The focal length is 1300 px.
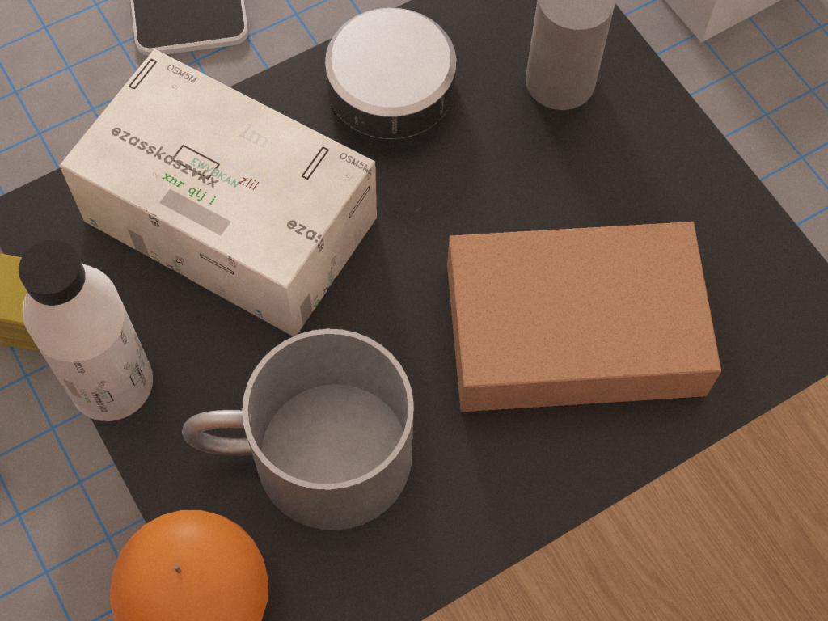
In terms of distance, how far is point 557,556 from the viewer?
1.605 metres

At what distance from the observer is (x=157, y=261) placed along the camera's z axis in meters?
0.812

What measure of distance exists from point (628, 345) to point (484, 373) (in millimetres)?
85

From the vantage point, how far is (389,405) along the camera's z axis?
0.767m

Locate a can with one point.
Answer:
(390, 73)

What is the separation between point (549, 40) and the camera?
805 mm

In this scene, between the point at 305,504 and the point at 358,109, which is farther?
the point at 358,109

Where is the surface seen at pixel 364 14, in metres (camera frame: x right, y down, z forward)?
(-0.033, -0.194, 0.852)

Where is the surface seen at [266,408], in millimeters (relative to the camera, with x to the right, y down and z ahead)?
(-84, 56, 744)

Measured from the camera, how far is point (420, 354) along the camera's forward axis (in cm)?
78.9

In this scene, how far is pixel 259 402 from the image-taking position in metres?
0.723

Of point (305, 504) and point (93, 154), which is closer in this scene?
point (305, 504)

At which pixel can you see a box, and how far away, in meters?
(223, 190), 0.755 meters

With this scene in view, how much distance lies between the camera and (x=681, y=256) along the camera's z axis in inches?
30.43

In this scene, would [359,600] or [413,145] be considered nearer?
[359,600]

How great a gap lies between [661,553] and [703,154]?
0.866 metres

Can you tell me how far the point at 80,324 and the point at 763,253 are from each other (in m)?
0.424

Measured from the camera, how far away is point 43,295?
636mm

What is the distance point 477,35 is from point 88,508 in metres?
0.405
